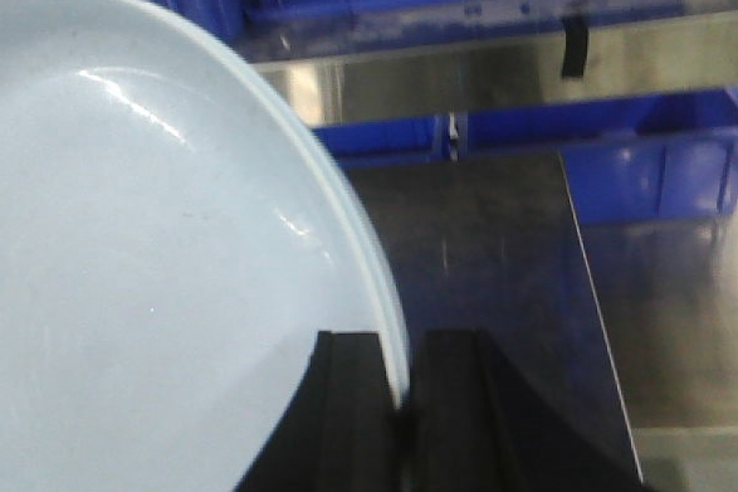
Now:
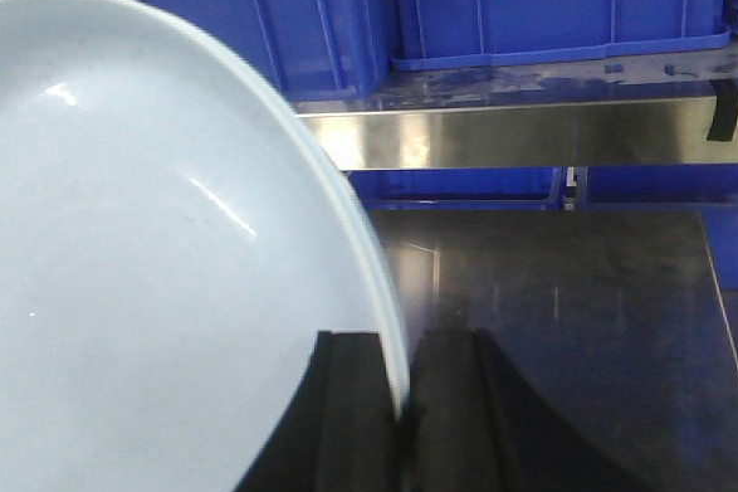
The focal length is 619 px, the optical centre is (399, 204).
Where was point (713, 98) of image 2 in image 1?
[563, 36]
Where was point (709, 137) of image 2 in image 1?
[563, 75]
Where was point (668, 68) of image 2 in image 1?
[524, 6]
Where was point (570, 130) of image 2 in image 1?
[430, 76]
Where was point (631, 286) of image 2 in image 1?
[498, 230]
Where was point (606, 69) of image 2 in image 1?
[465, 11]
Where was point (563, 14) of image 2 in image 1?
out of view
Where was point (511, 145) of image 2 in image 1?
[372, 96]
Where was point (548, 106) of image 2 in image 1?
[406, 52]
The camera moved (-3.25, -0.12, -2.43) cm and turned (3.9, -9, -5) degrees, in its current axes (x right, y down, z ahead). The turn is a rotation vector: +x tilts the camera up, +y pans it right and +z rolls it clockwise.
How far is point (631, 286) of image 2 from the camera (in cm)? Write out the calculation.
In image 1: (498, 230)
Lens distortion: small
Without the rotation = (498, 230) rotated by (-3.9, 9, 5) degrees = (597, 288)
Shift in x = 597 - 631 = -34 px
Pixels from centre = 597 - 399 = 198 px
Depth = (focal length · move right - pixels from centre · move ahead) / shift = (619 · (-3.25) - 198 · (-2.43)) / (-34) = (-2011.75 - (-481.14)) / (-34) = -1530.61 / (-34) = 45.0 cm
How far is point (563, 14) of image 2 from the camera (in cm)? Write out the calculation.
In image 1: out of view, so can't triangulate
Estimated depth ≈ 65.6 cm
